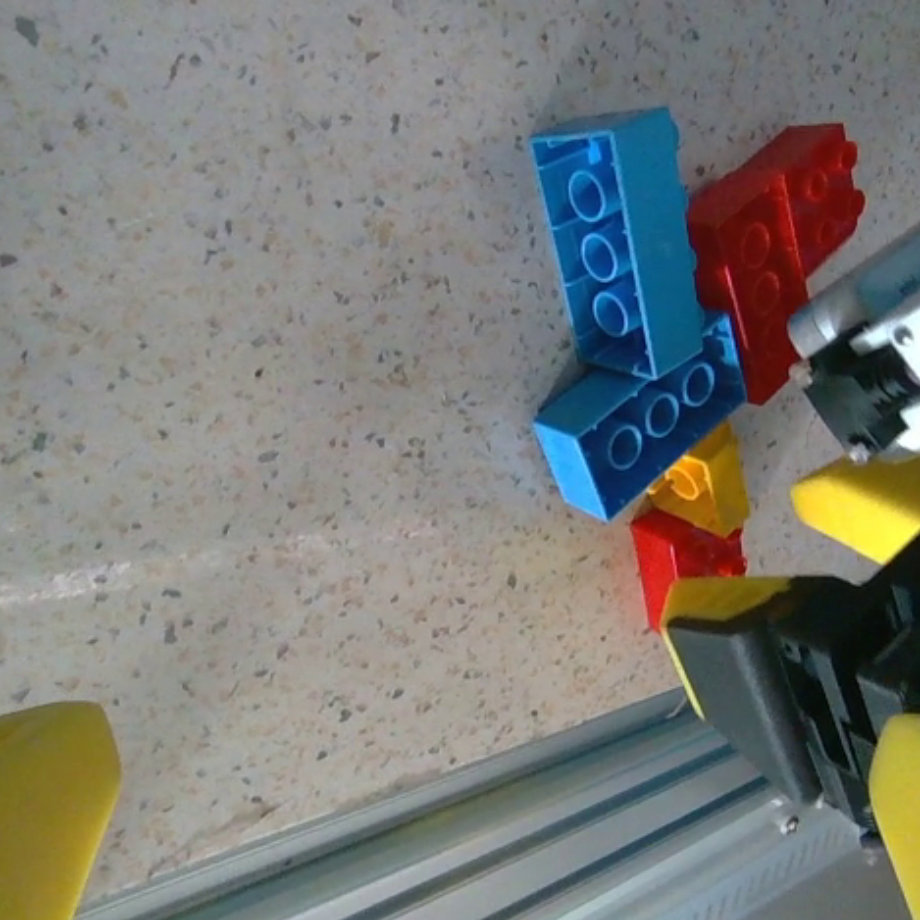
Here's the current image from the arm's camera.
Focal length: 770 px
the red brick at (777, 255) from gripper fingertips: 19 centimetres
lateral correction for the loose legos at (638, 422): right
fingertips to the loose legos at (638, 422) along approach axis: 13 centimetres
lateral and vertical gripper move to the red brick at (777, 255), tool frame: 9 centimetres to the right, 3 centimetres up
